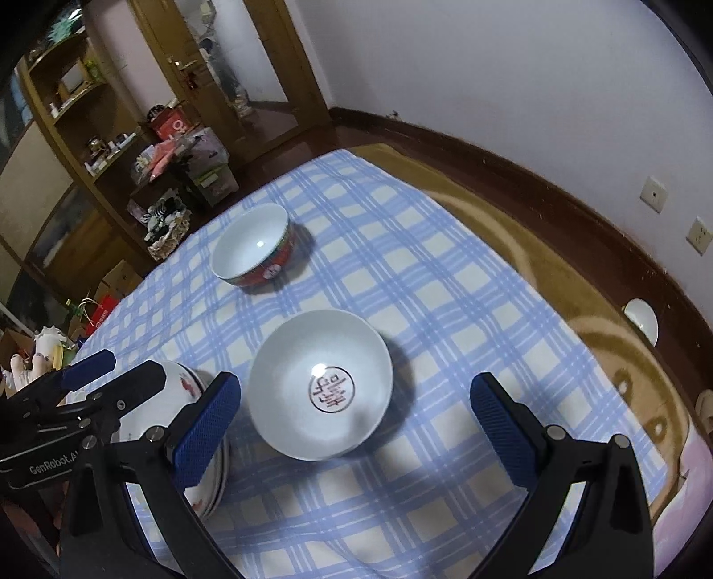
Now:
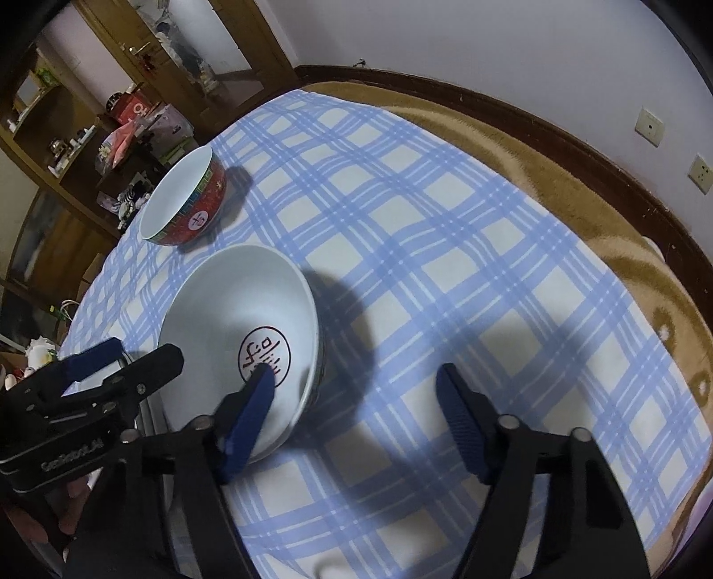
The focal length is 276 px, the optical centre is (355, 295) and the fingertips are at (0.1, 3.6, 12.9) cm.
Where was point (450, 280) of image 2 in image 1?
[468, 346]
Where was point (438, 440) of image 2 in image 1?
[454, 449]
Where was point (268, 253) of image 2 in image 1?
[351, 317]
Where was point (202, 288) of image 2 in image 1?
[290, 334]
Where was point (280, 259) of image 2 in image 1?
[360, 323]
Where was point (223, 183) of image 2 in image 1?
[293, 242]
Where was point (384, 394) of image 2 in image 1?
[419, 418]
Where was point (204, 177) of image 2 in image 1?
[283, 237]
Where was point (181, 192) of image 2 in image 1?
[252, 240]
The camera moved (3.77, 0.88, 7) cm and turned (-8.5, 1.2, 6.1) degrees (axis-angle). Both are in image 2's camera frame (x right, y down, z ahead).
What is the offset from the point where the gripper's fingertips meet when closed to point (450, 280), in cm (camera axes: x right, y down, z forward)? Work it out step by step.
Match in image 1: (468, 346)
Lens distortion: too large to triangulate
Depth: about 14.5 cm
Right of the camera: about 5.2 cm
Down from the camera: about -0.8 cm
From the fingertips = (right, down, depth) - fingertips = (5.2, -0.8, 14.5) - (0.1, 3.6, 12.9) = (5.1, -4.4, 1.6) cm
Between the fingers? no
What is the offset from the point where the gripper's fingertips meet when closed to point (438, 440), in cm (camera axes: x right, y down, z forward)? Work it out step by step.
Match in image 1: (454, 449)
Lens distortion: too large to triangulate
Depth: about 11.5 cm
Right of the camera: about 4.0 cm
Down from the camera: about 7.0 cm
From the fingertips = (right, down, depth) - fingertips = (4.0, 7.0, 11.5) - (0.1, 3.6, 12.9) = (3.9, 3.4, -1.4) cm
Between the fingers? no
